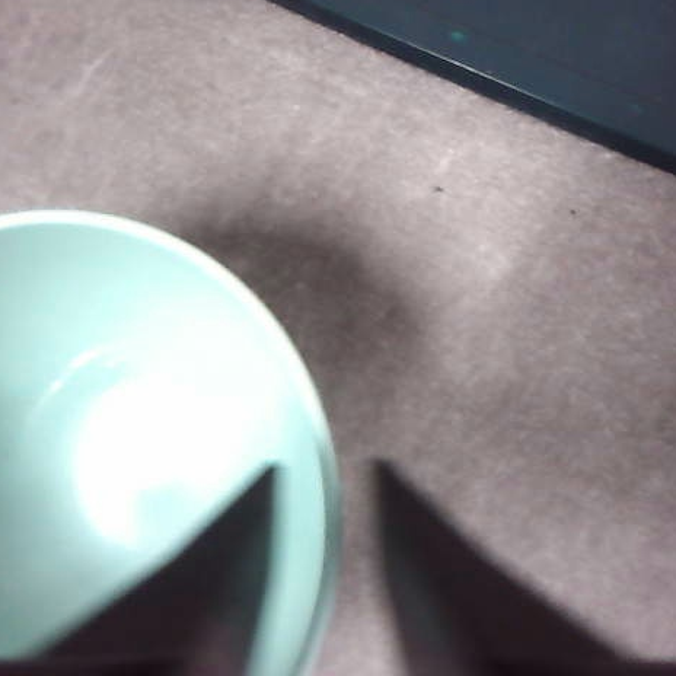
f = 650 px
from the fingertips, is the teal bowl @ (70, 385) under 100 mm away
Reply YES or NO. YES.
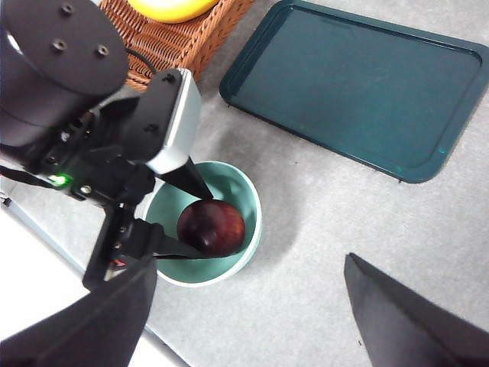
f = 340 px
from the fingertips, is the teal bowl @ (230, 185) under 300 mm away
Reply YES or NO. YES.
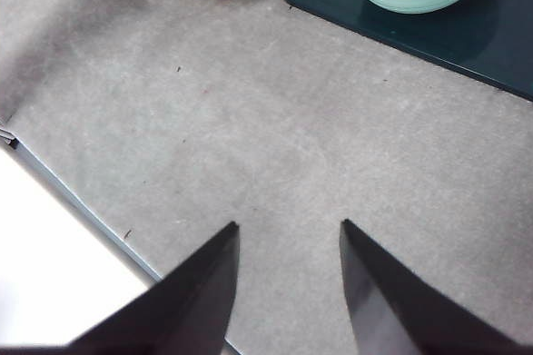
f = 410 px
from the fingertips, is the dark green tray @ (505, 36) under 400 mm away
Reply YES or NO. YES.
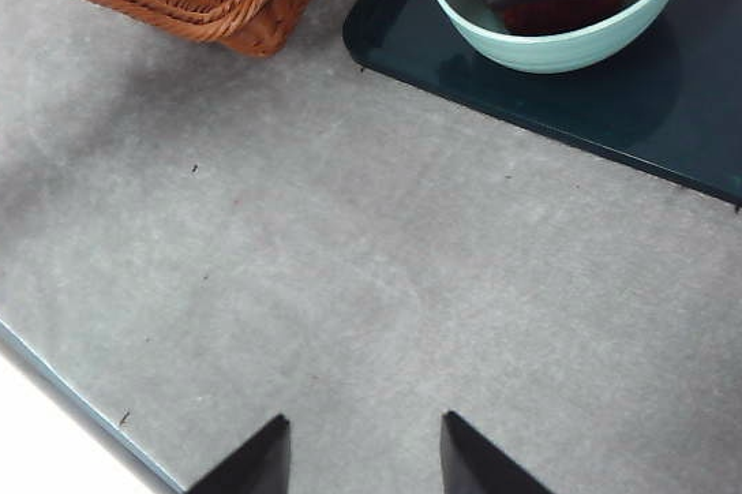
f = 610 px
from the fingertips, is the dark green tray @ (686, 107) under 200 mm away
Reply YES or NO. NO.
